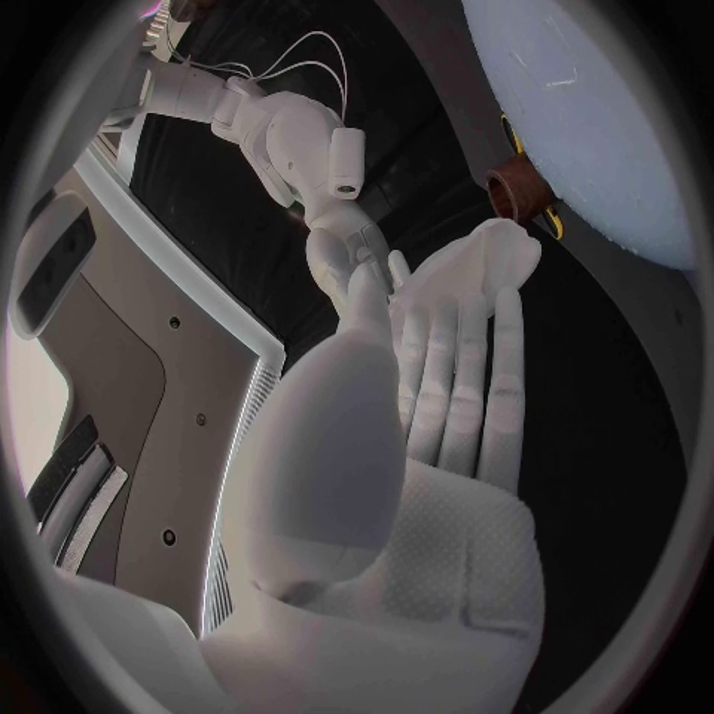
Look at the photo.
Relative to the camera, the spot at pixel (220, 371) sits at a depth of 1143 millimeters.
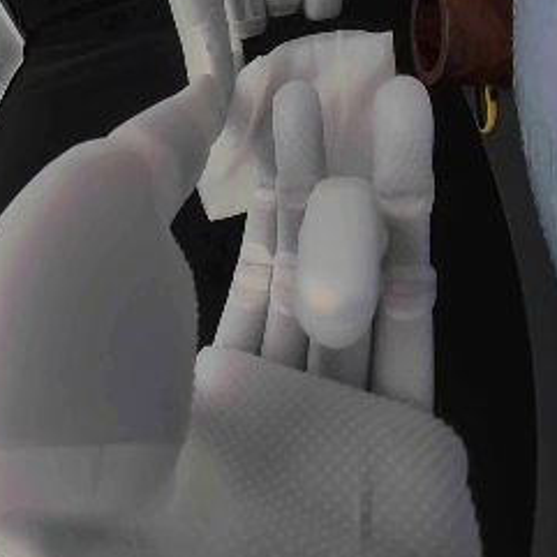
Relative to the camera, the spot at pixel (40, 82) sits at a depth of 861 millimeters.
